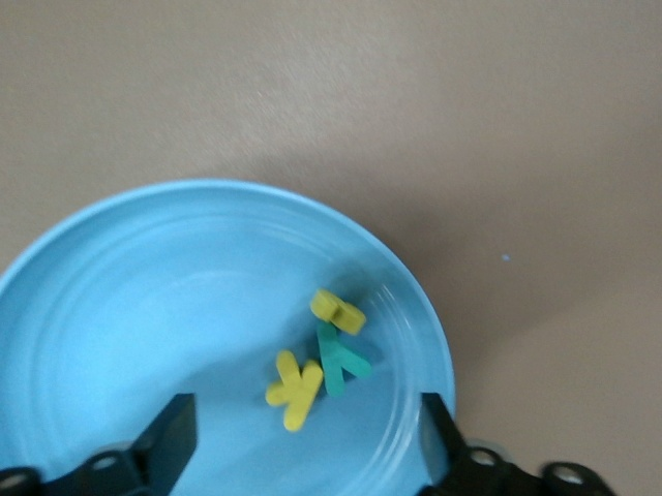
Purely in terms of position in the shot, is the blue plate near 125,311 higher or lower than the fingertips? In the shot, the blue plate near 125,311 appears higher than the fingertips.
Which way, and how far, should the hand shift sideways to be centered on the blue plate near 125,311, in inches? Probably 3in left.
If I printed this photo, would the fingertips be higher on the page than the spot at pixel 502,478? Yes.
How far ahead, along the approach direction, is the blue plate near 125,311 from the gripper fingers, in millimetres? 12mm in the pointing direction.
